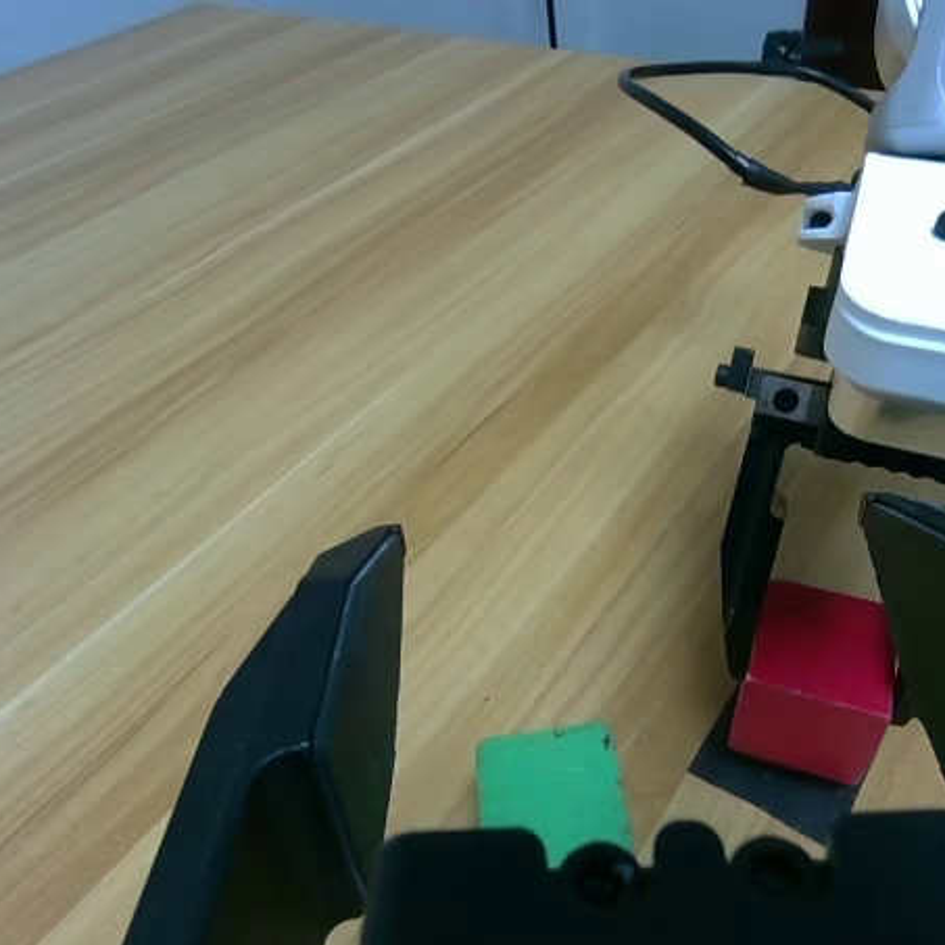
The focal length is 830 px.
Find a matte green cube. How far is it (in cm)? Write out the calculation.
Location: (555, 789)
Edges: (478, 808), (623, 787)
Size in the image = √((623 - 478)² + (808 - 787)²) = 147 px
Actual size ≈ 4.1 cm
Distance from the camera = focal length · actual size / size in the image = 830 · 4.1 / 147 = 23.1 cm
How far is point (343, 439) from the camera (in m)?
0.385
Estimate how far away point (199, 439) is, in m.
0.390
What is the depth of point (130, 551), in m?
0.340
